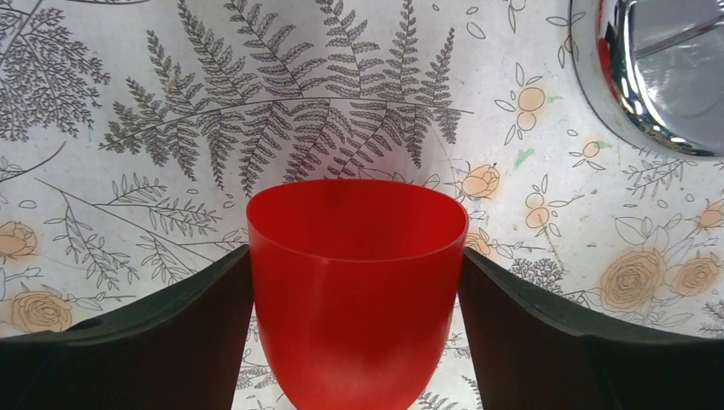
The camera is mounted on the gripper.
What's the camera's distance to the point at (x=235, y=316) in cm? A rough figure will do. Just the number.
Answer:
12
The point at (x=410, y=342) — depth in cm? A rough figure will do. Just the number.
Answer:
11
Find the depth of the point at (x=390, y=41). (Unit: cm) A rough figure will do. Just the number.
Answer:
15
